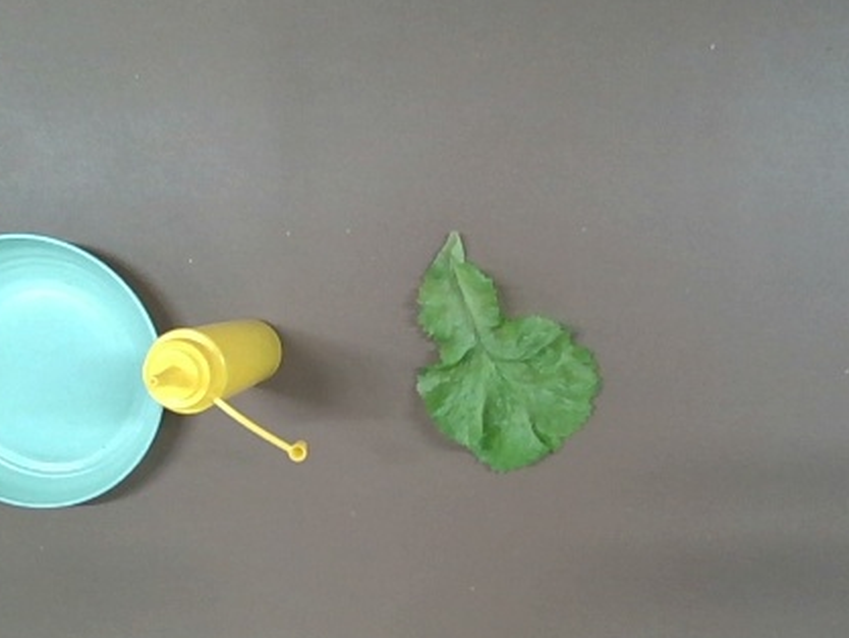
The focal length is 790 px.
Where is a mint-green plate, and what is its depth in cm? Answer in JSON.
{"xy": [29, 369], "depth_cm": 58.2}
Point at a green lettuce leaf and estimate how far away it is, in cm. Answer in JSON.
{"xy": [503, 369], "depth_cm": 56.3}
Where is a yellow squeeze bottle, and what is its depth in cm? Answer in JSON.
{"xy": [212, 363], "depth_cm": 43.2}
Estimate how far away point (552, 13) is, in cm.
52.9
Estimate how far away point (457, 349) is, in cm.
56.2
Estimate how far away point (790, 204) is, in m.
0.54
